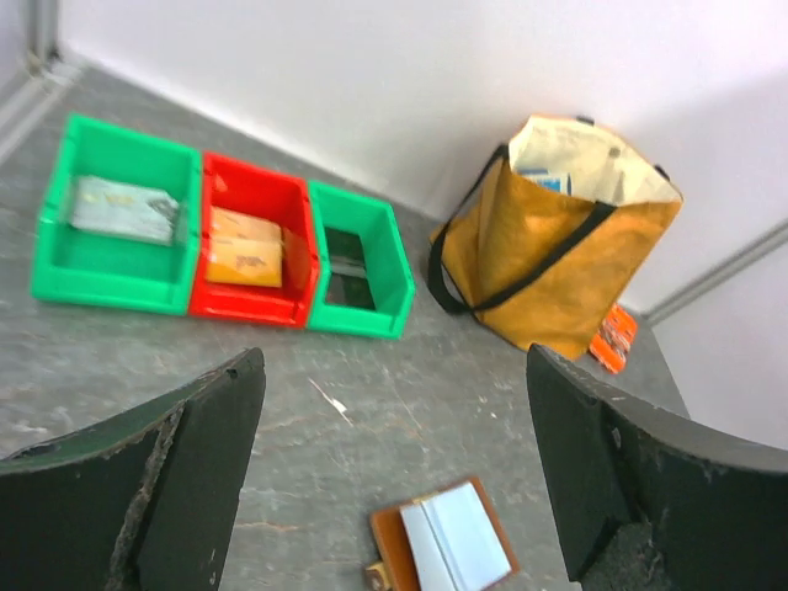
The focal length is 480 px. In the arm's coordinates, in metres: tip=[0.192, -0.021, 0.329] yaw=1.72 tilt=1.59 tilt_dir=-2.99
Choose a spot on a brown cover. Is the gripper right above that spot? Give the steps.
Brown cover: pixel (389, 532)
Going straight down, the gripper lands at: (179, 570)
Error right in the image: about 0.173 m
Error up in the image: about 0.047 m
Image right, in the arm's axes = (cos(yaw), sin(yaw)) = (cos(1.72), sin(1.72)) = (-0.149, 0.989)
Image up, in the arm's axes = (-sin(yaw), cos(yaw)) = (-0.989, -0.149)
Move = error right * image right + error up * image up = 0.173 * (-0.149, 0.989) + 0.047 * (-0.989, -0.149) = (-0.072, 0.164) m
Goal = tip + move = (0.192, -0.021) + (-0.072, 0.164) = (0.120, 0.143) m
Distance to move = sqrt((-0.072)^2 + 0.164^2) = 0.179 m
Lined up (within 0.02 m)? 0.179 >= 0.02, so no
